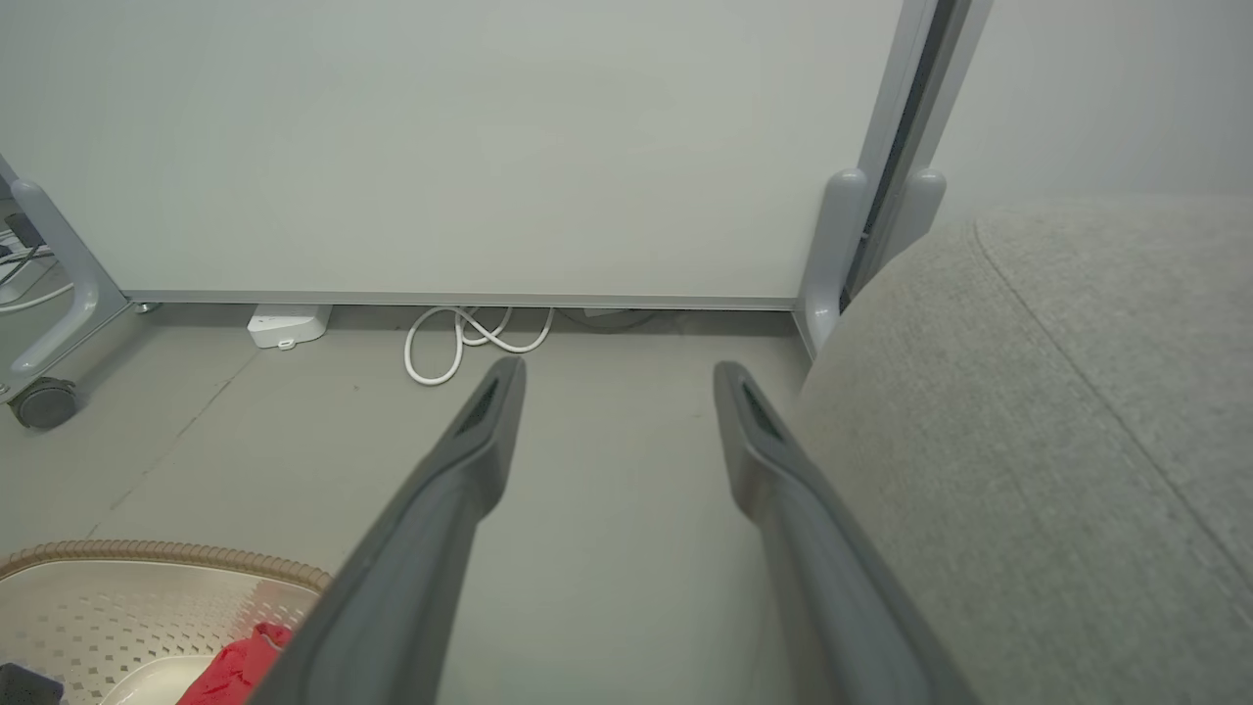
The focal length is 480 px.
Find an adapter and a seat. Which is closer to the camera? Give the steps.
Adapter: pixel (287, 325), depth ≈ 65.7 cm
Seat: pixel (1057, 421), depth ≈ 13.7 cm
Comparison: 13.7 < 65.7
Closer: seat
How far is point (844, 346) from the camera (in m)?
0.265
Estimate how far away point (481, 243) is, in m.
0.561
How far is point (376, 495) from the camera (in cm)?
49.1
